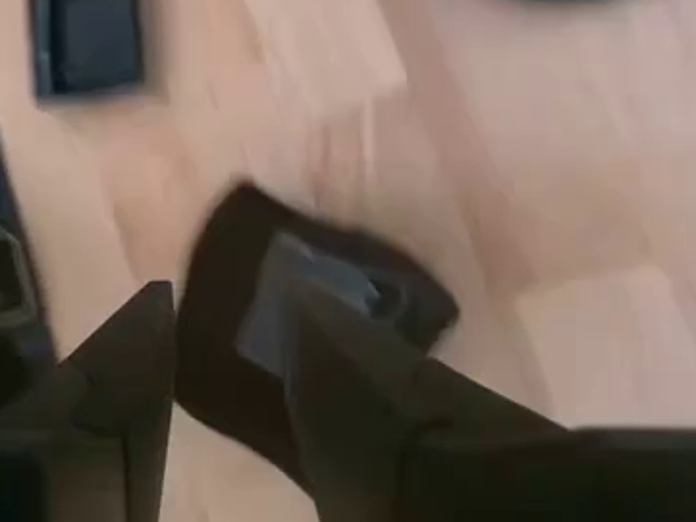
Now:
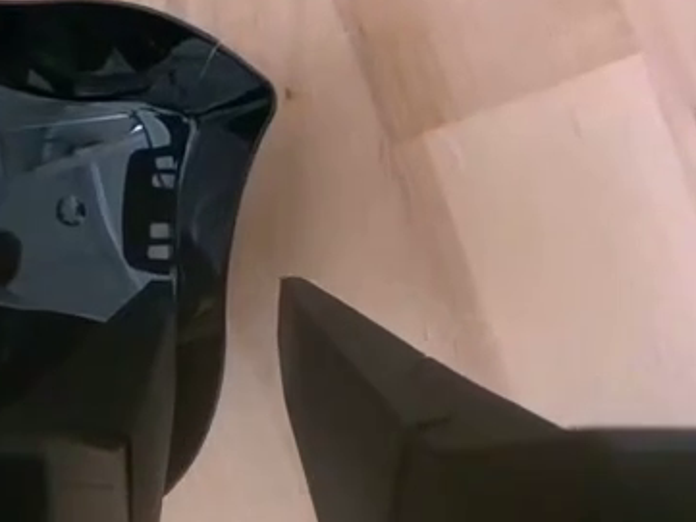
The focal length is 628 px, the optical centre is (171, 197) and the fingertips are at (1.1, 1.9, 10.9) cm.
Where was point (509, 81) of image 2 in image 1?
[570, 269]
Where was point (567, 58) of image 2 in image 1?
[608, 259]
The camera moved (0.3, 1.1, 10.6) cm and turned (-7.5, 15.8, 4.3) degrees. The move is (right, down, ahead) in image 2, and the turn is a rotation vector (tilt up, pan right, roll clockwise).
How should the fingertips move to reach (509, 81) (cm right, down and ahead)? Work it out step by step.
In image 1: (570, 269)
Lens distortion: small
Without the rotation = (570, 269) rotated by (7.5, -15.8, -4.3) degrees = (358, 162)
Disparity in x = 358 - 509 = -151 px
Pixels from centre = 358 - 171 = 187 px
Depth = (focal length · move right - pixels from centre · move ahead) / disparity = (628 · 0.3 - 187 · 10.6) / (-151) = (188.4 - 1982.2) / (-151) = -1793.8 / (-151) = 11.9 cm
Right of the camera = (x - centre x) · depth / focal length = (509 - 171) · 11.9 / 628 = 6.4 cm
Down from the camera = (y - centre y) · depth / focal length = (81 - 197) · 11.9 / 628 = -2.2 cm
From the fingertips = (right, down, depth) - fingertips = (6.4, -2.2, 11.9) - (1.1, 1.9, 10.9) = (5.3, -4.1, 1.0) cm
Would the fingertips close on that exact spot? no
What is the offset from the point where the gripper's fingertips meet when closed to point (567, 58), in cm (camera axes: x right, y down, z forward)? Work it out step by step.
In image 1: (608, 259)
Lens distortion: small
Without the rotation = (608, 259) rotated by (7.5, -15.8, -4.3) degrees = (387, 151)
Disparity in x = 387 - 567 = -180 px
Pixels from centre = 387 - 171 = 216 px
Depth = (focal length · move right - pixels from centre · move ahead) / disparity = (628 · 0.3 - 216 · 10.6) / (-180) = (188.4 - 2289.6) / (-180) = -2101.2 / (-180) = 11.7 cm
Right of the camera = (x - centre x) · depth / focal length = (567 - 171) · 11.7 / 628 = 7.4 cm
Down from the camera = (y - centre y) · depth / focal length = (58 - 197) · 11.7 / 628 = -2.6 cm
From the fingertips = (right, down, depth) - fingertips = (7.4, -2.6, 11.7) - (1.1, 1.9, 10.9) = (6.3, -4.5, 0.8) cm
Would the fingertips close on that exact spot? no
